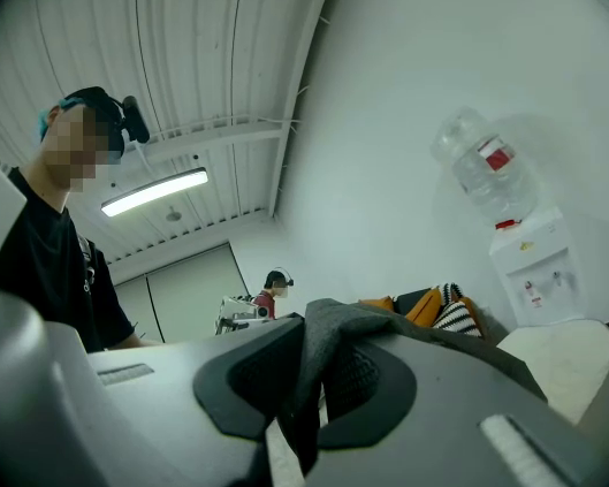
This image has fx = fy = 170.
real distance the point at <367, 197> to the point at <188, 225>	9.2 feet
the point at <396, 150> camera depth	3.0 feet
range to the point at <296, 291>	9.4 feet
the point at <348, 122>-the point at <188, 225> closer to camera	the point at <348, 122>
lens-to-point at <204, 141> distance	4.6 feet
measured depth of the point at <367, 197>	4.2 feet
the point at <357, 131> depth estimate	3.6 feet
